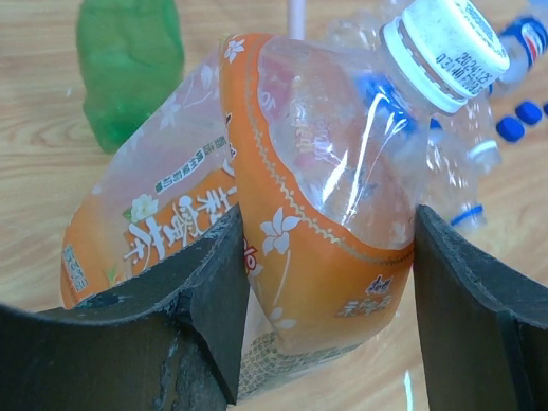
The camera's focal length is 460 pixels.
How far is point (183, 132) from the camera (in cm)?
16.5
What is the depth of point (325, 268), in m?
0.117
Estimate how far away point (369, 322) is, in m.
0.131
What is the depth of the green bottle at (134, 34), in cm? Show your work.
True size ≈ 5.5 cm
Opposite edges: (77, 40), (179, 30)
Apparent size = √((179 − 77)² + (40 − 30)²) = 102 px
Distance = focal length × true size ÷ apparent size = 460 × 5.5 ÷ 102 = 24.8 cm
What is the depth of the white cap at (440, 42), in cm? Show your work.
True size ≈ 2.7 cm
Opposite edges: (410, 5), (481, 91)
Apparent size = √((481 − 410)² + (91 − 5)²) = 112 px
Distance = focal length × true size ÷ apparent size = 460 × 2.7 ÷ 112 = 11.1 cm
